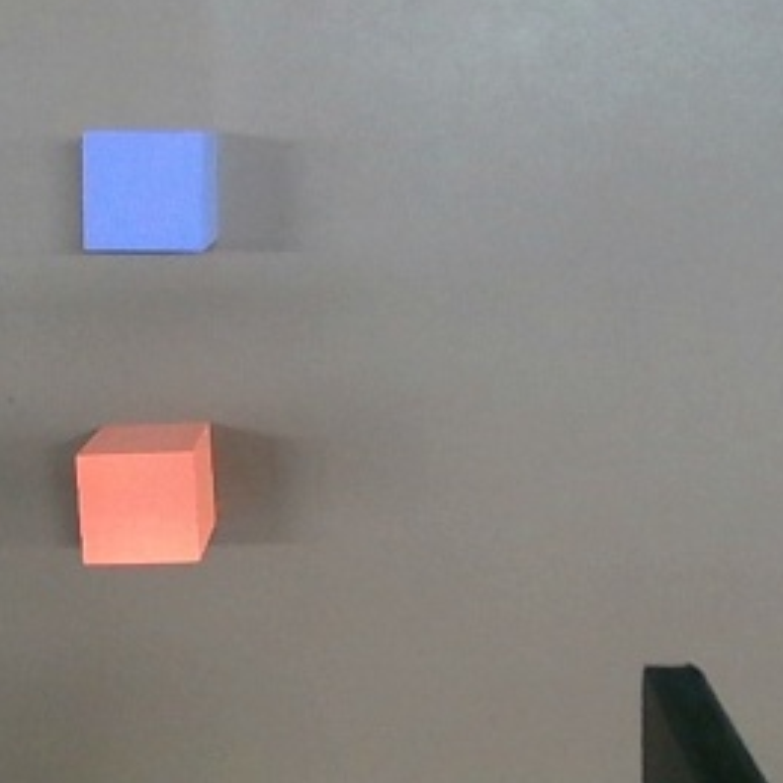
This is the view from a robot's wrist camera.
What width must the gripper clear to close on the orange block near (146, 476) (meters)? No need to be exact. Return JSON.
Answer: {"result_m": 0.07}
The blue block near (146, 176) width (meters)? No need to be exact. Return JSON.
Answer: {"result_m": 0.07}
